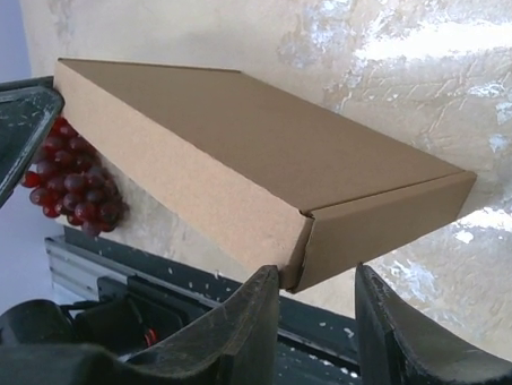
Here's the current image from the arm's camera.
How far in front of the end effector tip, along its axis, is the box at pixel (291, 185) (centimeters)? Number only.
2.9

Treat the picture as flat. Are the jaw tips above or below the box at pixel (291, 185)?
below

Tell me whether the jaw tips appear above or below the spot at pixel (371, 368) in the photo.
above

